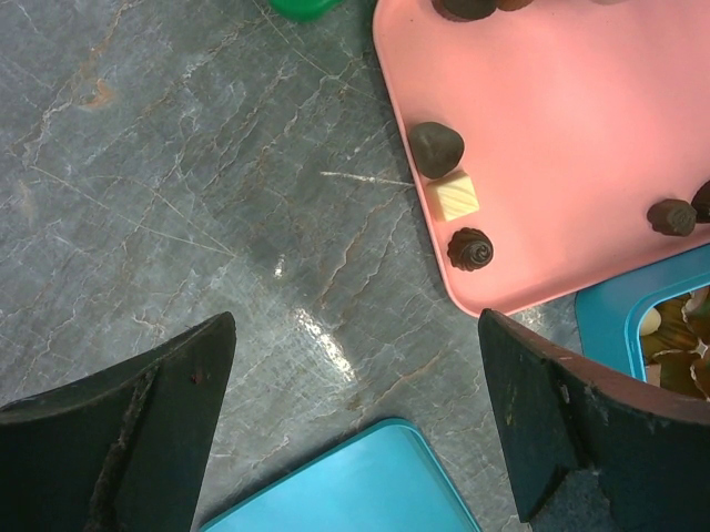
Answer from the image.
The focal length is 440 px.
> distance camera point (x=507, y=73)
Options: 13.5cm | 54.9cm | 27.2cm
27.2cm
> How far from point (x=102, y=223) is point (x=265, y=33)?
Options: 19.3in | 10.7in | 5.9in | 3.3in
5.9in
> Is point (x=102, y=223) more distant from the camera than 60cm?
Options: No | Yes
No
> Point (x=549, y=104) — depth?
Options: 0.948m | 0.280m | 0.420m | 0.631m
0.280m
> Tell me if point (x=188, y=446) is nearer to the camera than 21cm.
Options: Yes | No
Yes
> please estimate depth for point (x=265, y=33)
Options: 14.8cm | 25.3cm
25.3cm
